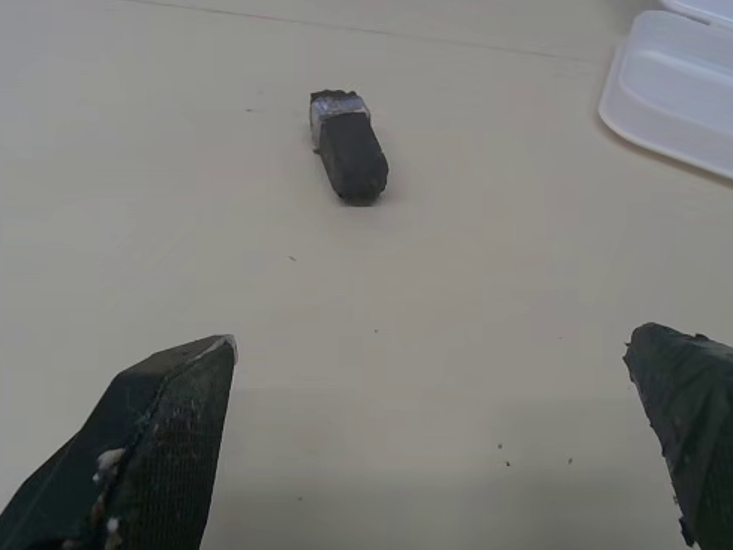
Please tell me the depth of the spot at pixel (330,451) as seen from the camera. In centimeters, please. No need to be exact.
about 13 cm
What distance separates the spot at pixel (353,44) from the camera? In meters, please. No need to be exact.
about 0.25 m
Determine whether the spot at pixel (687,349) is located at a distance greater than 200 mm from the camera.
no
